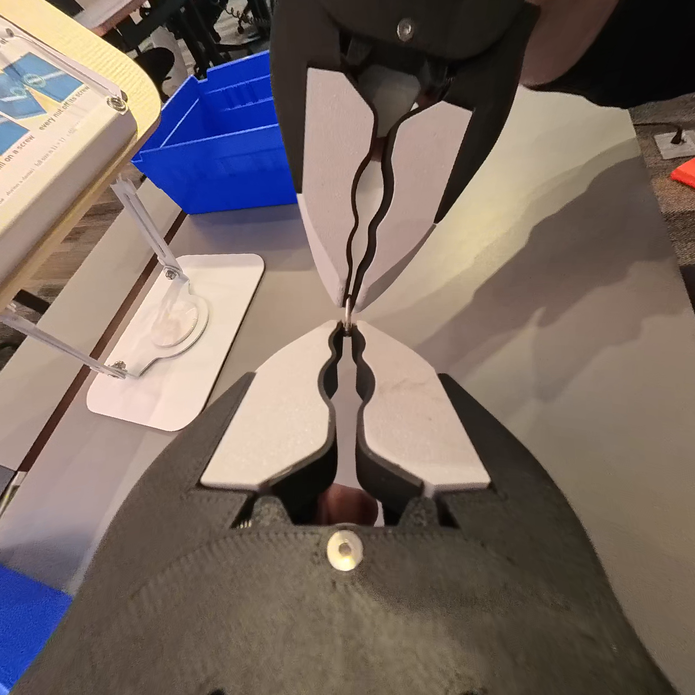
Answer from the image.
Less than 50 centimetres from the camera: is that where the point at <564, 345> is? Return a boolean. -> true
what is distance of the point at <179, 336> to the camera
Roughly is fine. Tell me briefly. -> Roughly 33 centimetres.
Tell me how far into the scene the point at <228, 262> sits, measured from the camera. Roughly is fine. Answer in a sentence. -> I'd say 38 centimetres.
Depth check: is the point at <4, 358> in front of the point at <53, 554> from the camera's point of view? Return a boolean. -> false
the depth at the point at <564, 459>? Roughly is fine. Tell me briefly. -> Around 19 centimetres.
From where this photo was taken, how far away is the point at <128, 240>? Roughly is fine. Tell me briefly. -> About 48 centimetres from the camera.
How far apart are the point at <4, 358> and the point at <228, 262> in real space, point to point? Roughly is fine. Answer in a sentence. -> It comes to 211 centimetres.
